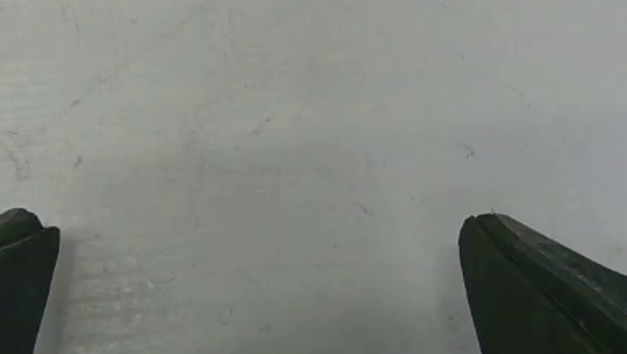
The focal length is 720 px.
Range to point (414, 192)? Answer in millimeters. About 182 mm.
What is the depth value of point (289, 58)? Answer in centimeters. About 18 cm.
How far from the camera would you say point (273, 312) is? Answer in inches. About 7 in.
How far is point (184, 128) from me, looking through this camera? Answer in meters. About 0.17 m.
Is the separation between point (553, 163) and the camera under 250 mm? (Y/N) Y.
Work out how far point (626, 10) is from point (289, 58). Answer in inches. About 4 in.
